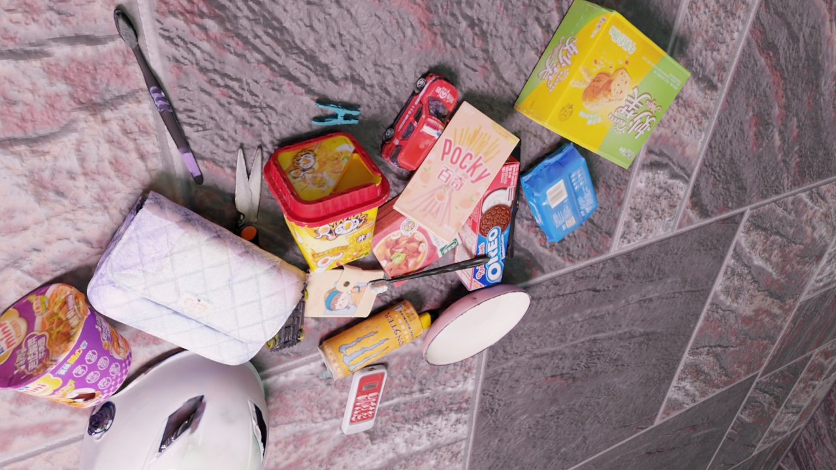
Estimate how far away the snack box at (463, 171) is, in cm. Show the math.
Opposite edges: (491, 119), (419, 225)
Actual size across the line of sight ≈ 15.8 cm
Size in the image = √((491 - 419)² + (225 - 119)²) = 128 px
Focal length ≈ 600 px
Distance from the camera = focal length × actual size / size in the image = 600 × 15.8 / 128 = 74.1 cm
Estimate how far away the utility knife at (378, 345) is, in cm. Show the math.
Opposite edges: (321, 374), (437, 315)
Actual size across the line of sight ≈ 19.7 cm
Size in the image = √((437 - 321)² + (374 - 315)²) = 130 px
Distance from the camera = focal length × actual size / size in the image = 600 × 19.7 / 130 = 90.9 cm
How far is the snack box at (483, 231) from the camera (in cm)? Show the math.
Opposite edges: (511, 155), (494, 284)
Actual size across the line of sight ≈ 18.2 cm
Size in the image = √((511 - 494)² + (284 - 155)²) = 130 px
Distance from the camera = focal length × actual size / size in the image = 600 × 18.2 / 130 = 84.0 cm
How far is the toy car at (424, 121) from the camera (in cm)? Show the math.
Opposite edges: (446, 77), (391, 164)
Actual size across the line of sight ≈ 12.1 cm
Size in the image = √((446 - 391)² + (164 - 77)²) = 103 px
Distance from the camera = focal length × actual size / size in the image = 600 × 12.1 / 103 = 70.5 cm
